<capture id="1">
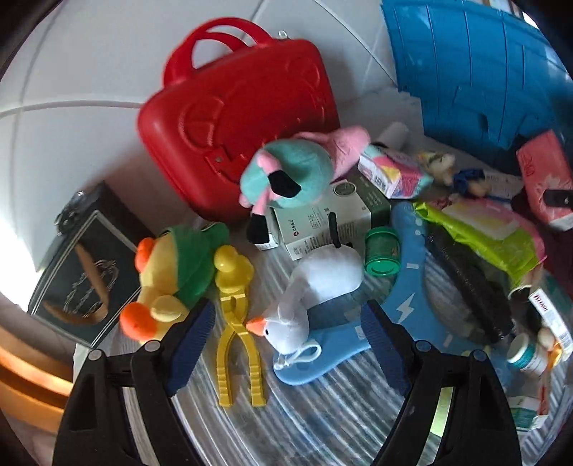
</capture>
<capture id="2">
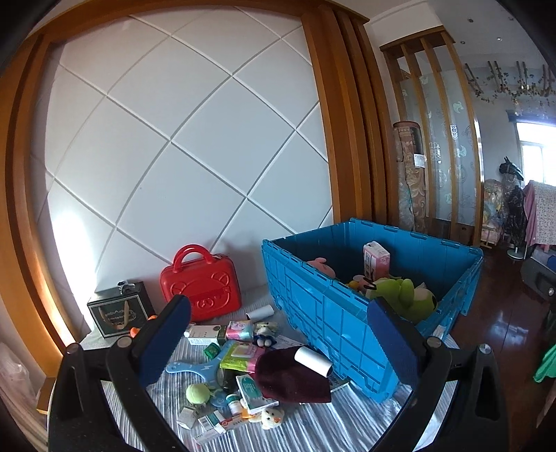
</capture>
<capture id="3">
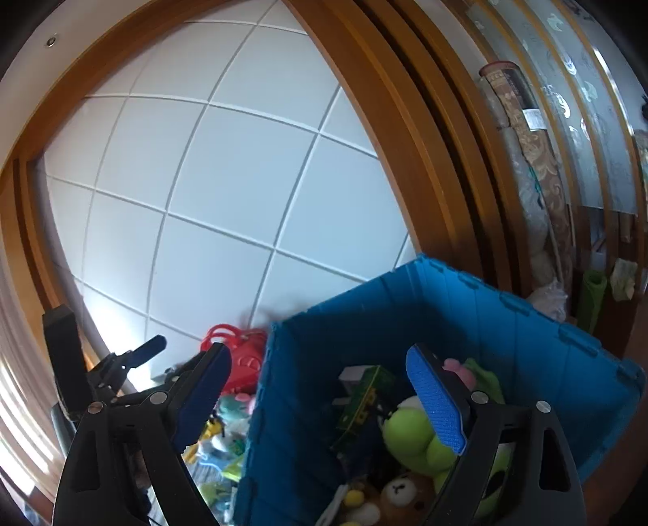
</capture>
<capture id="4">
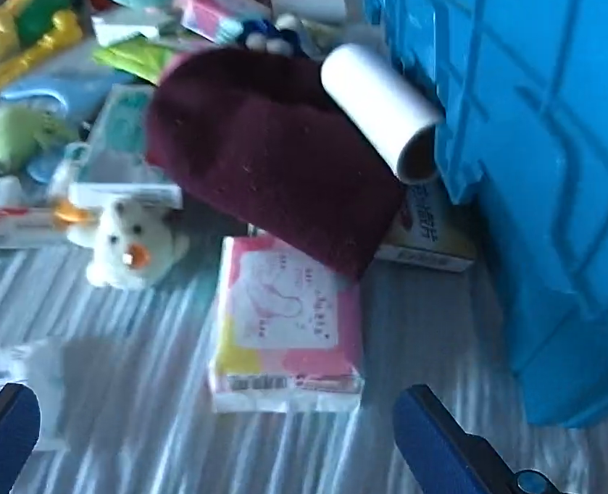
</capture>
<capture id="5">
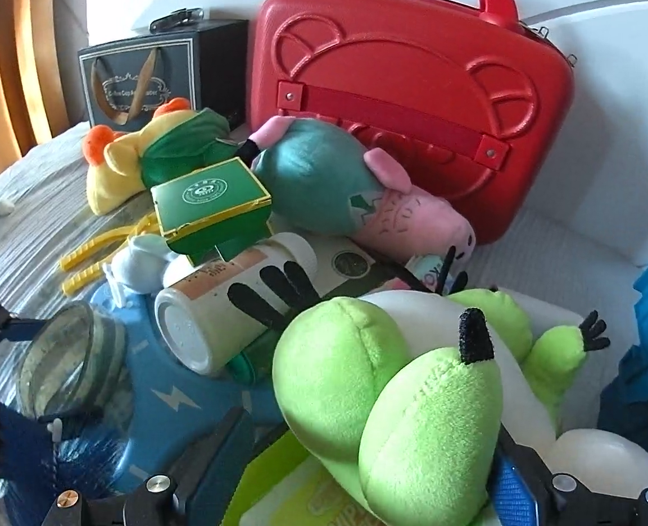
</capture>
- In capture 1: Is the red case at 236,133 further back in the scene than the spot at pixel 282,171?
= Yes.
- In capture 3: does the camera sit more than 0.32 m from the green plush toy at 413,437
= No.
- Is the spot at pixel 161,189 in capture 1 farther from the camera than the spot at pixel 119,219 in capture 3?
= No.
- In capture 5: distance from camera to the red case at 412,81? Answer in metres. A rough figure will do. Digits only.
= 0.25
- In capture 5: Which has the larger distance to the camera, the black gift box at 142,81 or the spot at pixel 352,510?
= black gift box at 142,81
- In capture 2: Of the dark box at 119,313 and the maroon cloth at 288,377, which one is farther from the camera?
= dark box
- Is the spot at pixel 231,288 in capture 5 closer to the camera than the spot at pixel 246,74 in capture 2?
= Yes.
